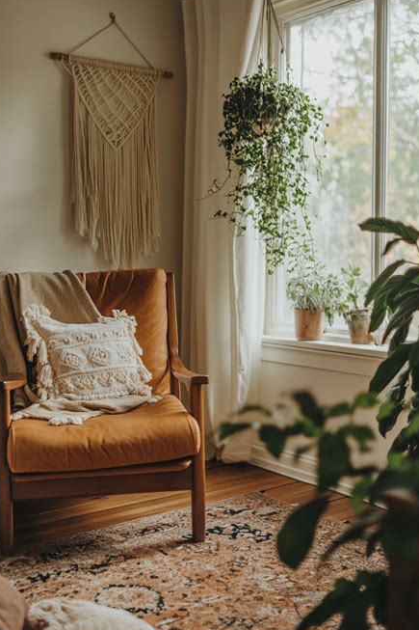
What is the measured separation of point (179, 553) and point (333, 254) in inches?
62.9

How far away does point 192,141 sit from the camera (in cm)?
368

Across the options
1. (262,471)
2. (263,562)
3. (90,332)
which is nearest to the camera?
(263,562)

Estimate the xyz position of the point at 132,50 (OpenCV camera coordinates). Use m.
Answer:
(-0.40, -1.38, 3.64)

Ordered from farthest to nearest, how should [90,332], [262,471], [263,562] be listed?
[262,471] → [90,332] → [263,562]

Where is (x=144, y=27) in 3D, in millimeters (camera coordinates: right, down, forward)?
(-347, -1523, 3690)

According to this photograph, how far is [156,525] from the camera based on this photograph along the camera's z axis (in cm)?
267

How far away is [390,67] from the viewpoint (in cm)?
299

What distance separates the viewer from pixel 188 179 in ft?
12.1

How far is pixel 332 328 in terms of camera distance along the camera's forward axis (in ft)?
10.8

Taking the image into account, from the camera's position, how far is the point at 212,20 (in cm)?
349

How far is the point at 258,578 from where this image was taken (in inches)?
86.5

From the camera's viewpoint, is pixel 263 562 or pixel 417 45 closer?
pixel 263 562

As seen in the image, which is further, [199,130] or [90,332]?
[199,130]

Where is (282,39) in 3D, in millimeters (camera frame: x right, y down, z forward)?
(364, -1371, 3457)

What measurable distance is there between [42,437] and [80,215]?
1435 millimetres

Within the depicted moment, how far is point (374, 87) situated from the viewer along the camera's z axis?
304 cm

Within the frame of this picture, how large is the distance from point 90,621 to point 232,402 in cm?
170

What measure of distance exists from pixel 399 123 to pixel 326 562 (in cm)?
183

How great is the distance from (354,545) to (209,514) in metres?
0.62

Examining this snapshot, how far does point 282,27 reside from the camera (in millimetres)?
3455

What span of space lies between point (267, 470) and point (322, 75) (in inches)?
76.1

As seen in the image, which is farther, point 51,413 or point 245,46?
point 245,46
